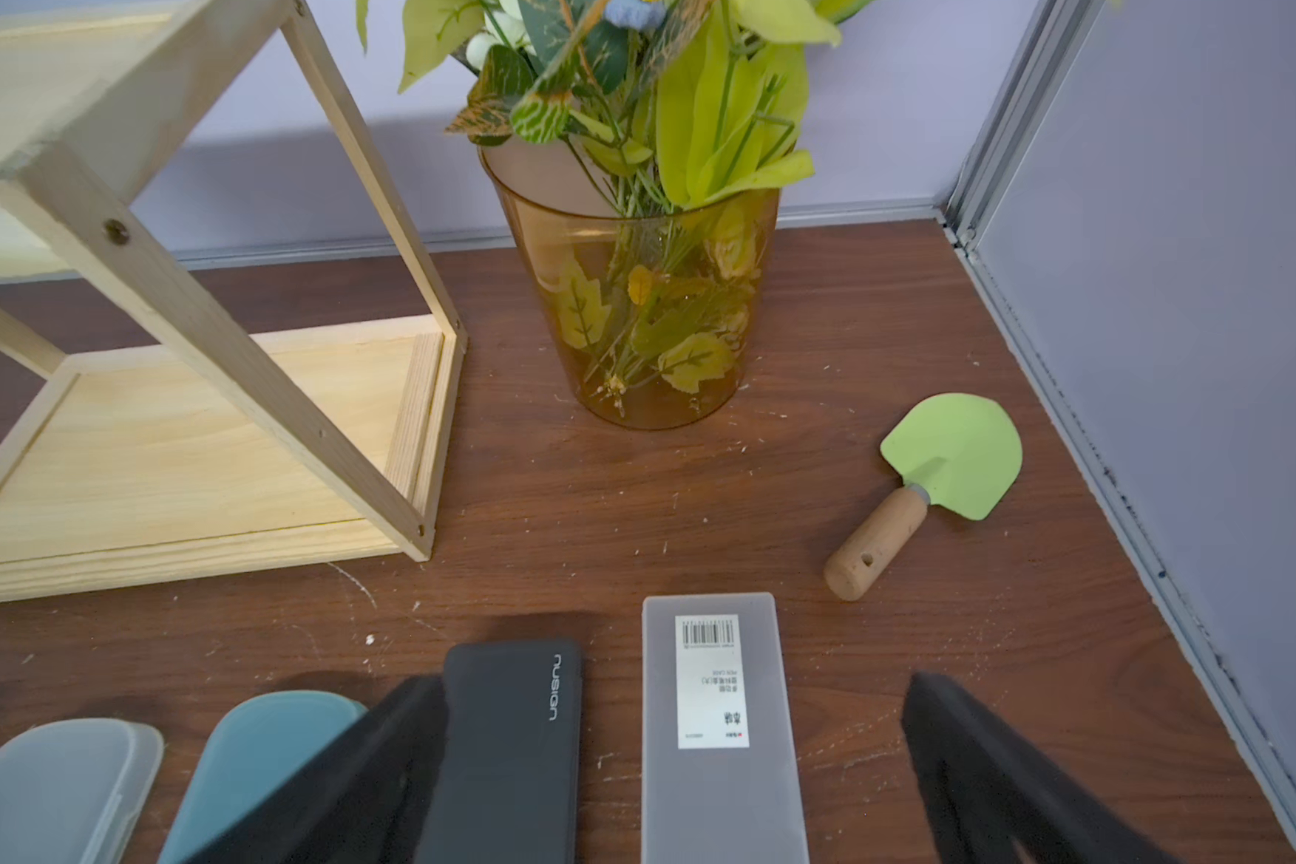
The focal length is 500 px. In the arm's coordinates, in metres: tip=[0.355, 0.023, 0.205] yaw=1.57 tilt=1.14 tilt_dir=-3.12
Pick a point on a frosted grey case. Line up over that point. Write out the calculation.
Frosted grey case: at (724, 813)
Spot straight below the gripper: (672, 790)
Offset right in the picture ≈ 0.022 m
Offset up in the picture ≈ -0.008 m
Picture right, in the arm's axes = (cos(yaw), sin(yaw)) = (cos(1.57), sin(1.57)) = (0.001, 1.000)
Picture up, in the arm's axes = (-sin(yaw), cos(yaw)) = (-1.000, 0.001)
Move = offset right × picture right + offset up × picture up = 0.022 × (0.001, 1.000) + (-0.008) × (-1.000, 0.001) = (0.008, 0.022) m
Goal = tip + move = (0.355, 0.023) + (0.008, 0.022) = (0.363, 0.045) m
Distance to move = √(0.008² + 0.022²) = 0.023 m
Lined up already (within 0.02 m)? 0.023 ≥ 0.02, so no
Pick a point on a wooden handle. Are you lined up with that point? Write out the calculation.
Wooden handle: at (862, 557)
Spot straight below the gripper: (672, 790)
Offset right in the picture ≈ 0.107 m
Offset up in the picture ≈ 0.099 m
Picture right, in the arm's axes = (cos(yaw), sin(yaw)) = (cos(1.57), sin(1.57)) = (0.001, 1.000)
Picture up, in the arm's axes = (-sin(yaw), cos(yaw)) = (-1.000, 0.001)
Move = offset right × picture right + offset up × picture up = 0.107 × (0.001, 1.000) + 0.099 × (-1.000, 0.001) = (-0.099, 0.107) m
Goal = tip + move = (0.355, 0.023) + (-0.099, 0.107) = (0.256, 0.130) m
Distance to move = √((-0.099)² + 0.107²) = 0.146 m
Lined up (within 0.02 m)? 0.146 ≥ 0.02, so no
